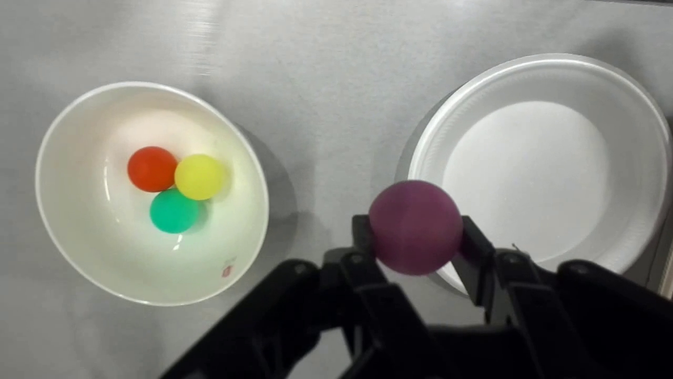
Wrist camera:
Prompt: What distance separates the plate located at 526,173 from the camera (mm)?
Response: 354 millimetres from the camera.

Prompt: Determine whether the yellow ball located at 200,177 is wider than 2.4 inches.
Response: no

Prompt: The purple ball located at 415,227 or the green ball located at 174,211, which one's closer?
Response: It's the purple ball.

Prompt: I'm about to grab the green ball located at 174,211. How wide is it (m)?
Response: Around 0.040 metres, I'd say.

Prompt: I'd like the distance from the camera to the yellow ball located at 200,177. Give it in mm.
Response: The yellow ball located at 200,177 sits about 322 millimetres away.

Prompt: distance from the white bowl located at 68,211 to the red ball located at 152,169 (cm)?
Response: I'd say 7.5 centimetres.

